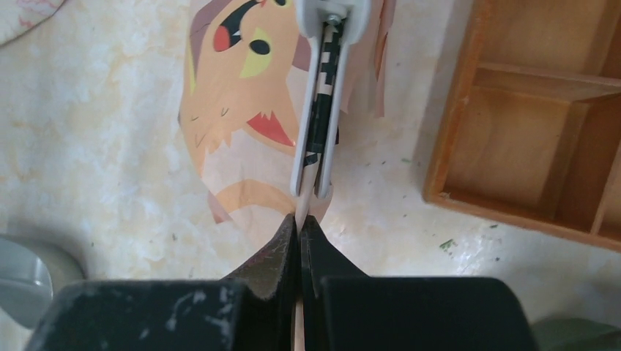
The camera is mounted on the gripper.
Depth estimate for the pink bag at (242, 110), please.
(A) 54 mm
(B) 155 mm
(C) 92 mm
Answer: B
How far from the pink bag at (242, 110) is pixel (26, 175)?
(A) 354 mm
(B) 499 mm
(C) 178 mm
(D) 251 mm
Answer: A
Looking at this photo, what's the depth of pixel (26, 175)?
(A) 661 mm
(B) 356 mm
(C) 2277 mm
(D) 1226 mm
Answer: B
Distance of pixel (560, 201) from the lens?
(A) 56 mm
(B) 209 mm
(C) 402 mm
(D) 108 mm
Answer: B
